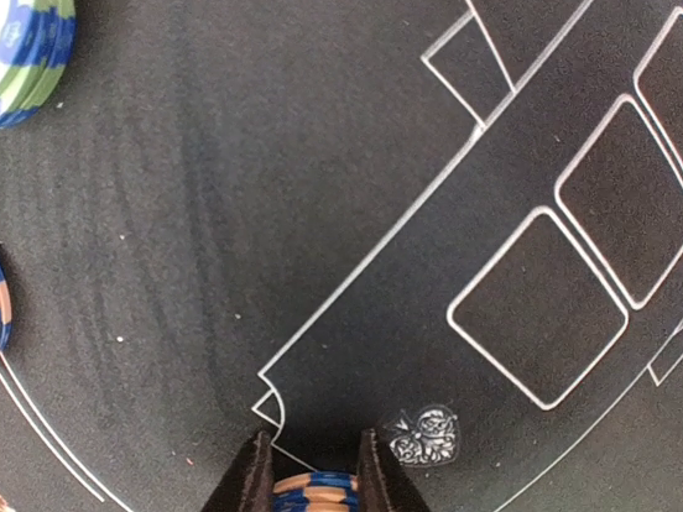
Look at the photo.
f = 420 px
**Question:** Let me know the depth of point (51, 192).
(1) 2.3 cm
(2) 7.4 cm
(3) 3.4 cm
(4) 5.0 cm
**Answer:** 2

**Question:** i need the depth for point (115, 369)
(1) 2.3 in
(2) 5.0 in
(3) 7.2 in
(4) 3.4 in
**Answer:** 4

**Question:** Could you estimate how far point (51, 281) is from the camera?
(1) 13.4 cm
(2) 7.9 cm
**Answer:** 2

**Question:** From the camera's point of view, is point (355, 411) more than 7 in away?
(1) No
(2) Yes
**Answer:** 1

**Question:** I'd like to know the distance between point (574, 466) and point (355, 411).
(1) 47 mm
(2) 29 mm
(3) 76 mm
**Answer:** 3

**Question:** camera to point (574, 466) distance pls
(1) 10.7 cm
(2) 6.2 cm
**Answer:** 1

